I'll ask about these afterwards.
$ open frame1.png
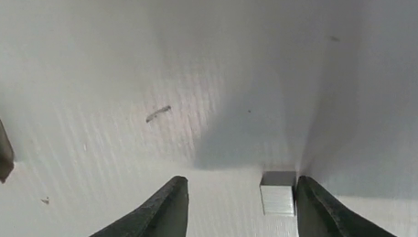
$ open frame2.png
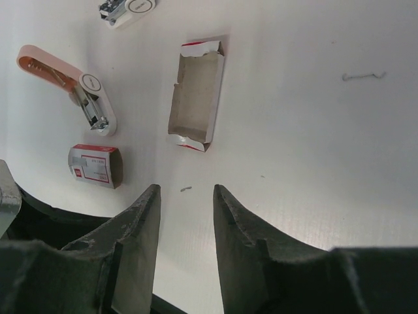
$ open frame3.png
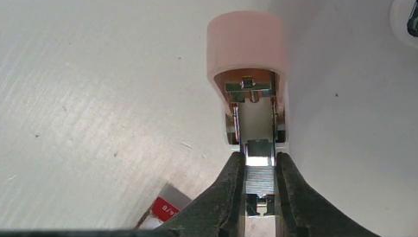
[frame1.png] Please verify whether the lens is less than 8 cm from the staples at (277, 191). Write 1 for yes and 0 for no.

0

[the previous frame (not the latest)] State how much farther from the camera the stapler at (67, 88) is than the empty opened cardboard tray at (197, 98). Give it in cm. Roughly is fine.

5

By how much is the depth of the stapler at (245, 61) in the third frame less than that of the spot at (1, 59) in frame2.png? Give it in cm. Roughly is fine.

32

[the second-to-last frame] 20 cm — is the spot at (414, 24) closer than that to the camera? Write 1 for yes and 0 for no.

1

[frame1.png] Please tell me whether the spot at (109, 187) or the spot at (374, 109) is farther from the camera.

spot at (109, 187)

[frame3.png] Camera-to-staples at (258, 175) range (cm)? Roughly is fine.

15

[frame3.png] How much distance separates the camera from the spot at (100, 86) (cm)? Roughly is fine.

18

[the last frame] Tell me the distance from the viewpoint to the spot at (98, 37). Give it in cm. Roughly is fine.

17

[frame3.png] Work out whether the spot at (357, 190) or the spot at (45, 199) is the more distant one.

spot at (45, 199)

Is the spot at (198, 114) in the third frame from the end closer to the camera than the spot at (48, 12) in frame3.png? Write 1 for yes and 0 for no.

1

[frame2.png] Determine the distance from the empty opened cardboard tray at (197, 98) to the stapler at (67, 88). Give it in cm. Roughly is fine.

15

